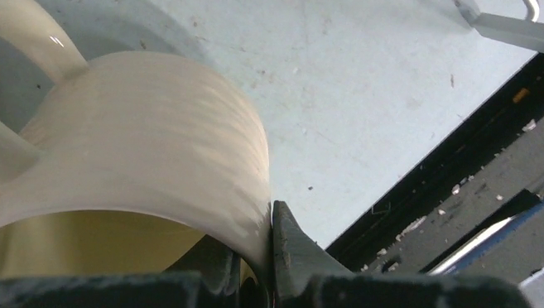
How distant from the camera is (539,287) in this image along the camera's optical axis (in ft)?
0.92

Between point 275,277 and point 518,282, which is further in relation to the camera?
point 518,282

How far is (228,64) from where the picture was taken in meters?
0.17

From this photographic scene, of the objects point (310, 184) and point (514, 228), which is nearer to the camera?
point (310, 184)

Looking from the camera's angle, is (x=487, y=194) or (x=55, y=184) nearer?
(x=55, y=184)

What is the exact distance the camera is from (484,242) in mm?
248

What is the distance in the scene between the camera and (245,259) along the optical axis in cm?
8.3

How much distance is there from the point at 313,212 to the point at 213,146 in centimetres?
12.7

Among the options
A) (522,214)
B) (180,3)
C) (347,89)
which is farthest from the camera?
(522,214)

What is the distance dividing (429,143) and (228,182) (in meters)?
0.15

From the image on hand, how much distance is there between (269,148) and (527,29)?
124 mm

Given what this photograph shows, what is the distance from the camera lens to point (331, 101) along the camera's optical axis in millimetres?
186

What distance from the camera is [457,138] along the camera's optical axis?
21.6 centimetres

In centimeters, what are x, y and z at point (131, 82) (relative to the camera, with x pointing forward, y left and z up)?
(11.6, 4.6, 2.3)

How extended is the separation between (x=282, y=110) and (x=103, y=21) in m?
0.09

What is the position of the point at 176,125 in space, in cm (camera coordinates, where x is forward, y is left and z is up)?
(10.4, 2.8, 0.8)

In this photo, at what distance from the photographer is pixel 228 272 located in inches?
2.92

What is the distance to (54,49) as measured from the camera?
0.12 m

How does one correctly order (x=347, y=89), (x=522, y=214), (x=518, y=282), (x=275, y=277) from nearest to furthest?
(x=275, y=277) → (x=347, y=89) → (x=522, y=214) → (x=518, y=282)

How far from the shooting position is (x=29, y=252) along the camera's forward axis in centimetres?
12.1

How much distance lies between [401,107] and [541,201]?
5.05 inches

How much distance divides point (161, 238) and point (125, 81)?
7.1cm

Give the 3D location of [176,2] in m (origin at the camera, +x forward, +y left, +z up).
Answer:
(0.154, 0.041, 0.065)
